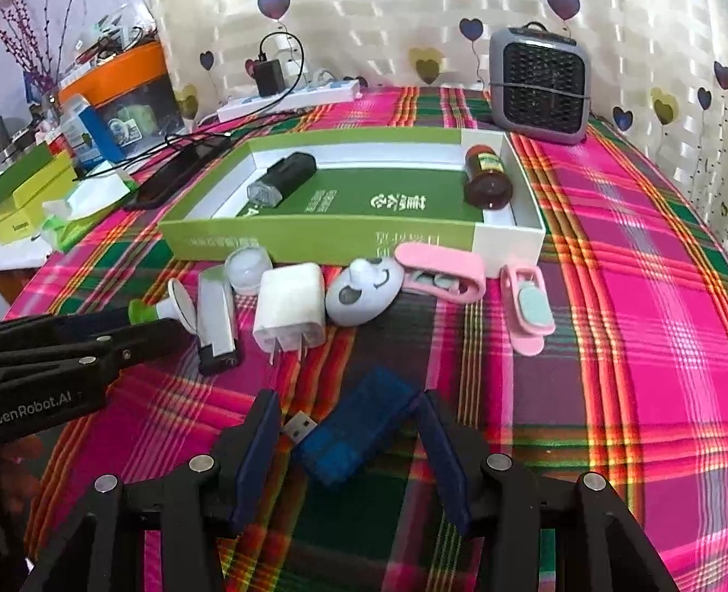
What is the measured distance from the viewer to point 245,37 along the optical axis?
48.3 centimetres

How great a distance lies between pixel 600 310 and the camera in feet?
0.50

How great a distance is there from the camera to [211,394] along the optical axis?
0.14 metres

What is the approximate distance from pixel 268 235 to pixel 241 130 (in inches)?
14.07

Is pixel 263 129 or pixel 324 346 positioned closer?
pixel 324 346

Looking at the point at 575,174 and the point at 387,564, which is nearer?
the point at 387,564

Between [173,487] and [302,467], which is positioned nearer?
[173,487]

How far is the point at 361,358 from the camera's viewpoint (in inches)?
5.97

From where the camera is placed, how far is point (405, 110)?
41.7 centimetres

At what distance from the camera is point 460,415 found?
5.01 inches

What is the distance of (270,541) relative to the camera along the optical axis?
9.7cm

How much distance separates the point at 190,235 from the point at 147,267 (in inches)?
2.63

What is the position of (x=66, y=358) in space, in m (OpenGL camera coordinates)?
(-0.115, -0.023, -0.091)

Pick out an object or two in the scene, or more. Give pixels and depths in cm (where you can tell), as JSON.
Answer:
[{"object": "brown bottle", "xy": [486, 178], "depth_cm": 20.3}, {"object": "black cylinder", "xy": [286, 178], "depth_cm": 25.1}, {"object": "heart-print curtain", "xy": [404, 0]}, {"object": "power strip", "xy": [289, 98], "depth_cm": 48.2}, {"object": "blue USB stick", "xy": [355, 430], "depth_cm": 11.3}, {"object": "grey heater", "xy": [541, 87], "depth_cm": 26.8}]

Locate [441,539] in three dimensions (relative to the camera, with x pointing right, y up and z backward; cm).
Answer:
(2.8, -8.5, -9.3)

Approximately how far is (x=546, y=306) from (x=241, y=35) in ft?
2.27

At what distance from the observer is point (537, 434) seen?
116 millimetres

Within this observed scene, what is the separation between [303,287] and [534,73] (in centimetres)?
32.9
